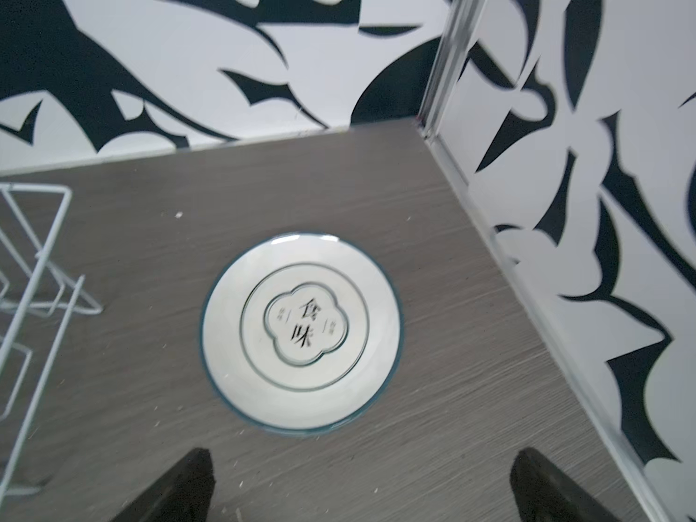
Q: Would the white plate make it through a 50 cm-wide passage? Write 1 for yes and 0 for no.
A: 1
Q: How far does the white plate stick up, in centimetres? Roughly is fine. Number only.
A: 5
